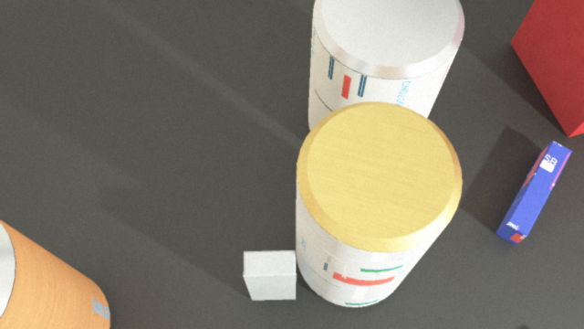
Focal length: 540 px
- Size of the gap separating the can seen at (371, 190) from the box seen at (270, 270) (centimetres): 0.4
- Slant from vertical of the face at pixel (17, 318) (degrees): 0
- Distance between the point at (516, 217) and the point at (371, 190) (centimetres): 14.4
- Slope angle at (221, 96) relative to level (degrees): 0
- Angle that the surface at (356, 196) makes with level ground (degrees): 0
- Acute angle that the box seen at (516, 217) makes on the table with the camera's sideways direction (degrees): 55
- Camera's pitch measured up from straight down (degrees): 25
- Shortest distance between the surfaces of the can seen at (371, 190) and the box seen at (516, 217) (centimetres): 5.6
